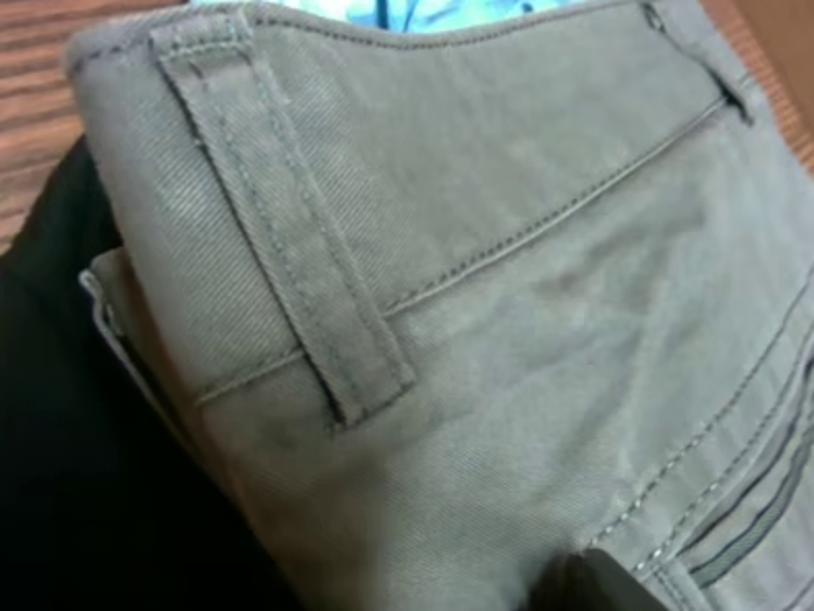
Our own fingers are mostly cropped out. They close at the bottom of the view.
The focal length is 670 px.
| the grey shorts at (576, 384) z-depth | 5 inches |
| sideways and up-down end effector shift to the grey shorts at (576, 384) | 1 inch right; 1 inch up |
